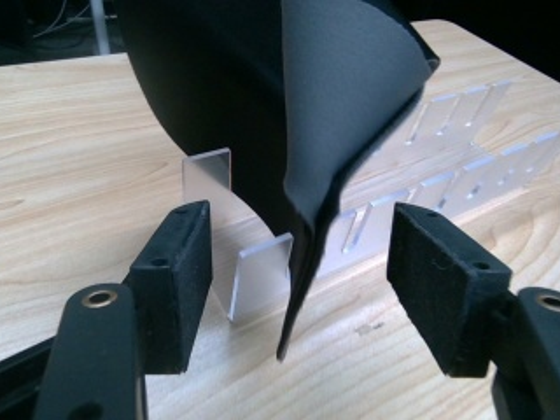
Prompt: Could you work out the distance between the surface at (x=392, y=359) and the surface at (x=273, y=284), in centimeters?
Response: 8.1

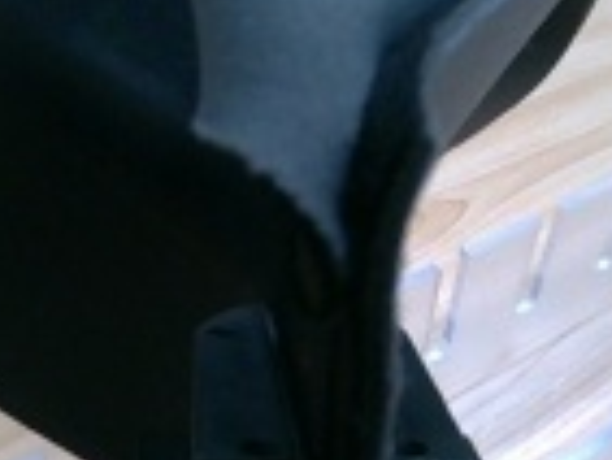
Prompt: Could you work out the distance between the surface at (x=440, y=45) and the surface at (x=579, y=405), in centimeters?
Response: 25.7

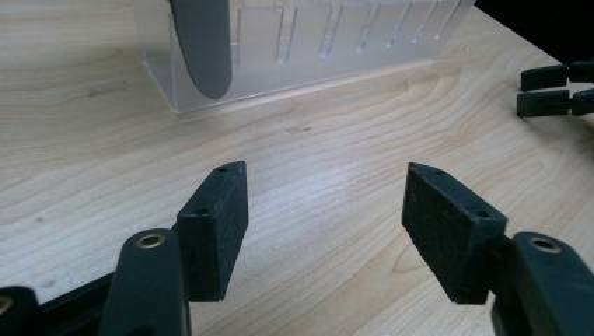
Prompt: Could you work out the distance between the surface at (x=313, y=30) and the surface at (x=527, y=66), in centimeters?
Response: 36.7

